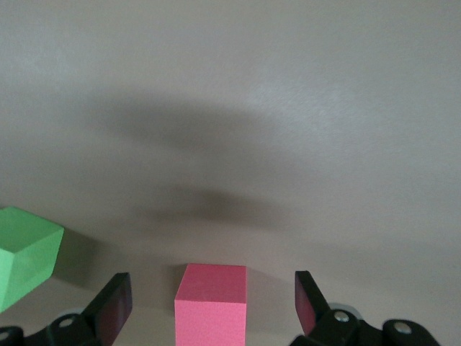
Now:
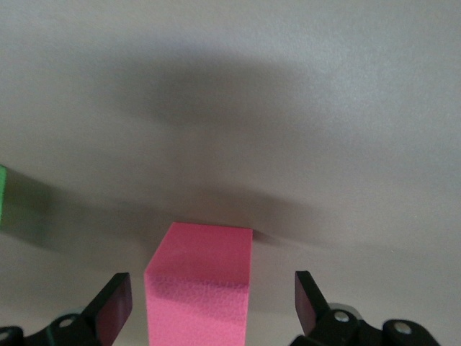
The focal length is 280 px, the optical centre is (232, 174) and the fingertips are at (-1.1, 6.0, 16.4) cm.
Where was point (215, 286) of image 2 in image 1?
[223, 307]
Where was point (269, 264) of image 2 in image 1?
[260, 292]
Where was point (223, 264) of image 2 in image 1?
[228, 292]
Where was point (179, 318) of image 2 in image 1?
[198, 333]
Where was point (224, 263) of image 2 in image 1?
[228, 291]
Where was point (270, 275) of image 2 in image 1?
[261, 301]
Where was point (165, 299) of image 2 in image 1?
[188, 319]
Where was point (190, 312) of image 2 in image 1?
[206, 328]
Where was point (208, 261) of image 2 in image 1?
[217, 290]
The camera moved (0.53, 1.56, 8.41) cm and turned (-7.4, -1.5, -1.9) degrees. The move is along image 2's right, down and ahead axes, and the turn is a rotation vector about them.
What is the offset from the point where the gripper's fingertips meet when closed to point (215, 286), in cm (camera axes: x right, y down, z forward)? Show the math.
Match in image 1: (223, 307)
Lens distortion: small
Corrected for the turn = (223, 307) rotated by (7.4, 1.5, 1.9) degrees = (227, 265)
Parallax in y = 265 - 286 = -21 px
Pixels from centre = 265 - 174 = 91 px
Depth = (focal length · move down - pixels from centre · move ahead) / parallax = (280 · 1.56 - 91 · 8.41) / (-21) = (436.8 - 765.31) / (-21) = -328.51 / (-21) = 15.6 cm
Right of the camera = (x - centre x) · depth / focal length = (215 - 232) · 15.6 / 280 = -0.9 cm
Down from the camera = (y - centre y) · depth / focal length = (286 - 174) · 15.6 / 280 = 6.2 cm
From the fingertips = (right, down, depth) - fingertips = (-0.9, 6.2, 15.6) - (-1.1, 6.0, 16.4) = (0.2, 0.2, -0.8) cm
Would the fingertips close on that exact spot? yes
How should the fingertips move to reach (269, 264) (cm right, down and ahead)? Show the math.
Match in image 1: (260, 292)
Lens distortion: small
Corrected for the turn = (260, 292) rotated by (7.4, 1.5, 1.9) degrees = (263, 253)
Parallax in y = 253 - 264 = -11 px
Pixels from centre = 253 - 174 = 79 px
Depth = (focal length · move down - pixels from centre · move ahead) / parallax = (280 · 1.56 - 79 · 8.41) / (-11) = (436.8 - 664.39) / (-11) = -227.59 / (-11) = 20.7 cm
Right of the camera = (x - centre x) · depth / focal length = (269 - 232) · 20.7 / 280 = 2.7 cm
Down from the camera = (y - centre y) · depth / focal length = (264 - 174) · 20.7 / 280 = 6.7 cm
From the fingertips = (right, down, depth) - fingertips = (2.7, 6.7, 20.7) - (-1.1, 6.0, 16.4) = (3.8, 0.7, 4.3) cm
Would the fingertips close on that exact spot? no
